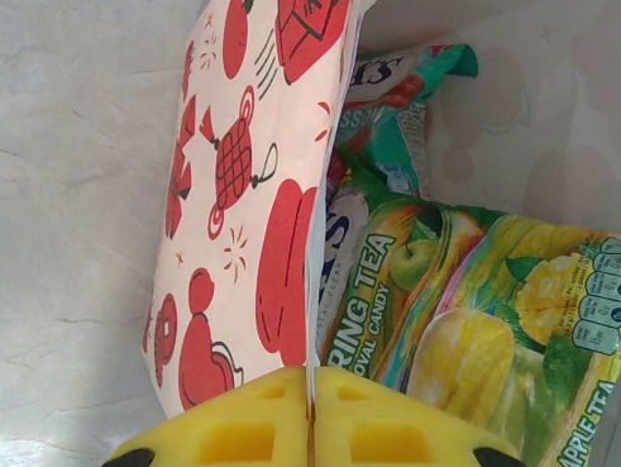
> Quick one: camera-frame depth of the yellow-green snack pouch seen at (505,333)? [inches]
6.3 inches
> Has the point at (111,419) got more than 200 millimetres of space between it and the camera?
yep
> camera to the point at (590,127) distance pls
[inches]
7.5 inches
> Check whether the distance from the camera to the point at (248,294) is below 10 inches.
yep
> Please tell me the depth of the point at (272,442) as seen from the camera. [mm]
70 millimetres
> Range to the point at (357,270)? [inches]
7.9 inches
